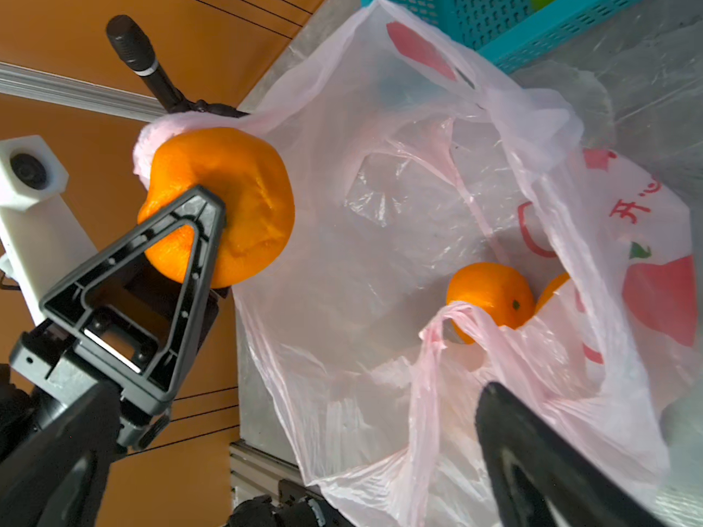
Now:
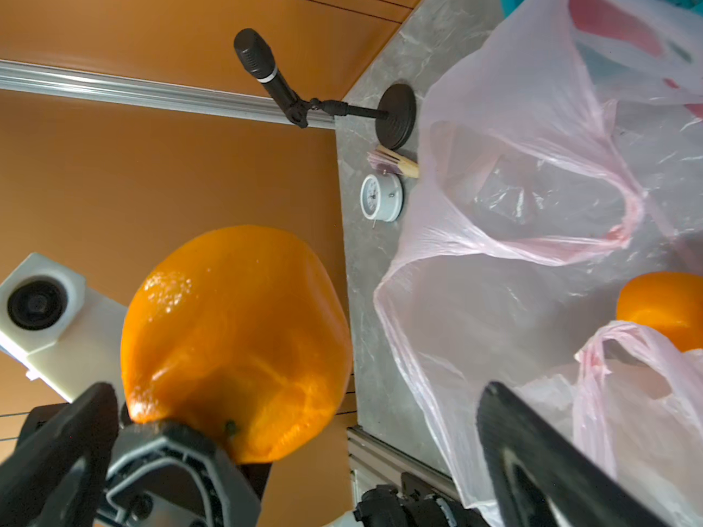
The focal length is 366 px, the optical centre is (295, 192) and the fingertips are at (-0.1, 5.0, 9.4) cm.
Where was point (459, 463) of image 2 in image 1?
[307, 445]
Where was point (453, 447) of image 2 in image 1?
[303, 431]
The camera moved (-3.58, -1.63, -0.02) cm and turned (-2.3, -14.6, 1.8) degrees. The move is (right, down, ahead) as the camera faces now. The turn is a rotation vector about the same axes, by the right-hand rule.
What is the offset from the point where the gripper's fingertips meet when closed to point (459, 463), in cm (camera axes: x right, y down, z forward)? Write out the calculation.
Match in image 1: (307, 445)
Lens distortion: small
With the camera's turn undone = (307, 445) rotated by (2.3, 14.6, -1.8) degrees = (410, 432)
Parallax in x = 410 - 459 = -49 px
Pixels from centre = 410 - 295 = 115 px
Depth = (focal length · move right - pixels from centre · move ahead) / parallax = (366 · (-3.58) - 115 · (-0.02)) / (-49) = (-1310.28 - (-2.3)) / (-49) = -1307.98 / (-49) = 26.7 cm
Right of the camera ≈ 12.0 cm
Down from the camera ≈ 18.6 cm
Offset = (right, down, depth) - fingertips = (12.0, 18.6, 26.7) - (-0.1, 5.0, 9.4) = (12.1, 13.6, 17.3) cm
Between the fingers? no
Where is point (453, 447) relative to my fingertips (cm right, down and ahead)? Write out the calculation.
Match in image 1: (303, 431)
Lens distortion: small
With the camera's turn undone = (303, 431) rotated by (2.3, 14.6, -1.8) degrees = (405, 418)
Parallax in x = 405 - 453 = -48 px
Pixels from centre = 405 - 295 = 110 px
Depth = (focal length · move right - pixels from centre · move ahead) / parallax = (366 · (-3.58) - 110 · (-0.02)) / (-48) = (-1310.28 - (-2.2)) / (-48) = -1308.08 / (-48) = 27.3 cm
Right of the camera ≈ 11.8 cm
Down from the camera ≈ 17.9 cm
Offset = (right, down, depth) - fingertips = (11.8, 17.9, 27.3) - (-0.1, 5.0, 9.4) = (11.9, 12.9, 17.9) cm
Between the fingers? no
